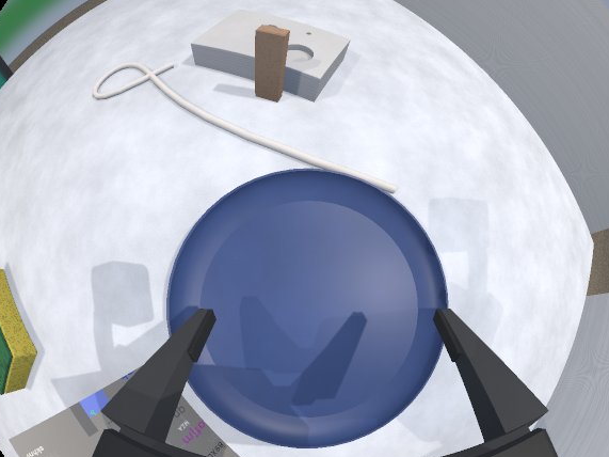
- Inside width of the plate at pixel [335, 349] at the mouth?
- ~17.6 cm
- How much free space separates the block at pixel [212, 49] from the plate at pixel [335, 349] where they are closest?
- ~7.9 cm
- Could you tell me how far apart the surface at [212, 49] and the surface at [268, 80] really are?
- ~7.0 cm
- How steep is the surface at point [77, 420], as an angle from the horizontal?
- ~57°
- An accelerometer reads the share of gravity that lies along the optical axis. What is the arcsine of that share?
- ~73°
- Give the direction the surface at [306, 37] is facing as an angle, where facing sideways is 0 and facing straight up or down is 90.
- ~89°
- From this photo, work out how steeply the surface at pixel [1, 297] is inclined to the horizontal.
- ~90°
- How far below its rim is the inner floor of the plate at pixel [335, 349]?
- ~1.5 cm
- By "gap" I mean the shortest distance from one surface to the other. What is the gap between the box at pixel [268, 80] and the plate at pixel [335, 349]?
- ~7.7 cm
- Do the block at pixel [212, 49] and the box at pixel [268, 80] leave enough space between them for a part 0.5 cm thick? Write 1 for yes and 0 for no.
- 1
